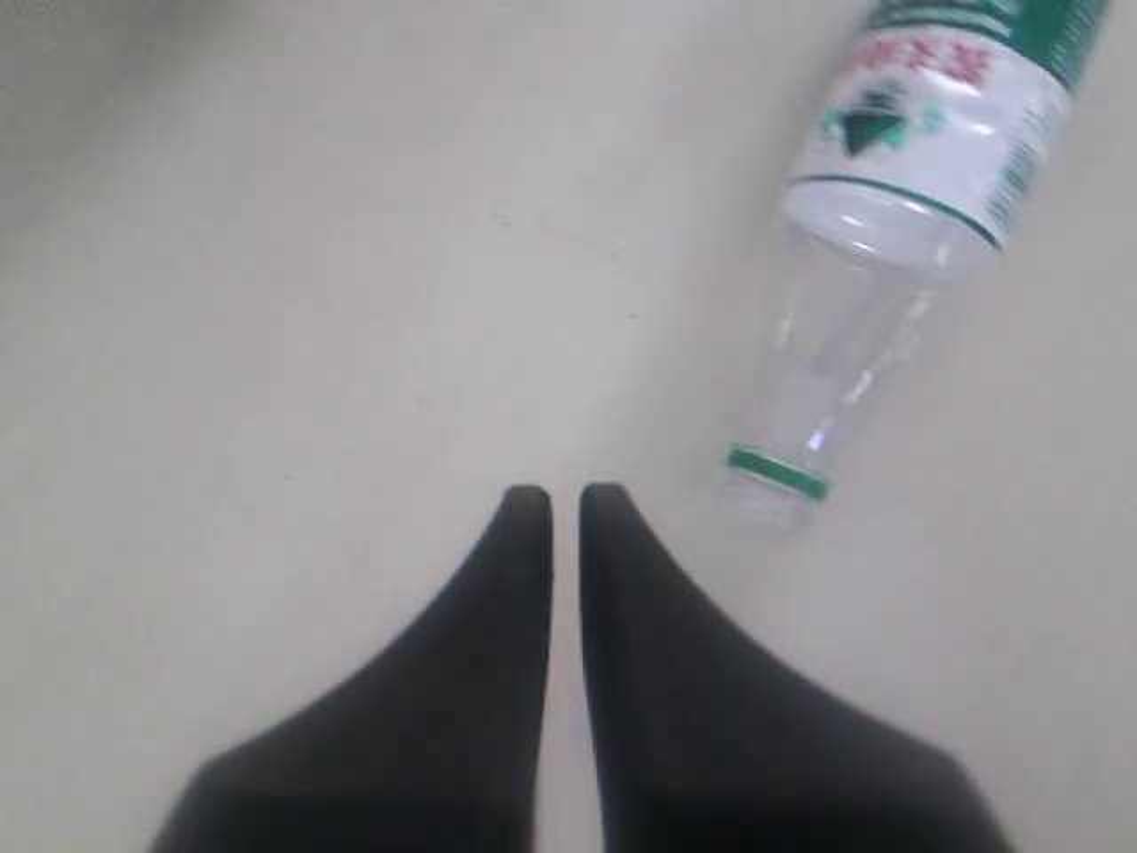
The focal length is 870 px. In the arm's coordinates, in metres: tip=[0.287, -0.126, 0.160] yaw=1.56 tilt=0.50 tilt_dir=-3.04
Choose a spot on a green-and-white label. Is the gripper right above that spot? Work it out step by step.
Green-and-white label: at (949, 98)
Where the gripper would land: (602, 551)
Gap right in the picture ≈ 0.105 m
Gap up in the picture ≈ 0.135 m
Picture right, in the arm's axes = (cos(yaw), sin(yaw)) = (cos(1.56), sin(1.56)) = (0.011, 1.000)
Picture up, in the arm's axes = (-sin(yaw), cos(yaw)) = (-1.000, 0.011)
Move = gap right × picture right + gap up × picture up = 0.105 × (0.011, 1.000) + 0.135 × (-1.000, 0.011) = (-0.134, 0.106) m
Target = tip + move = (0.287, -0.126) + (-0.134, 0.106) = (0.153, -0.020) m
Distance to move = √((-0.134)² + 0.106²) = 0.171 m
Lined up (within 0.02 m)? 0.171 ≥ 0.02, so no
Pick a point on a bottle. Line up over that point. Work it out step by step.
Bottle: at (930, 141)
Where the gripper would land: (602, 551)
Gap right in the picture ≈ 0.099 m
Gap up in the picture ≈ 0.123 m
Picture right, in the arm's axes = (cos(yaw), sin(yaw)) = (cos(1.56), sin(1.56)) = (0.011, 1.000)
Picture up, in the arm's axes = (-sin(yaw), cos(yaw)) = (-1.000, 0.011)
Move = gap right × picture right + gap up × picture up = 0.099 × (0.011, 1.000) + 0.123 × (-1.000, 0.011) = (-0.122, 0.100) m
Target = tip + move = (0.287, -0.126) + (-0.122, 0.100) = (0.165, -0.026) m
Distance to move = √((-0.122)² + 0.100²) = 0.158 m
Lined up to begin with (within 0.02 m)? 0.158 ≥ 0.02, so no
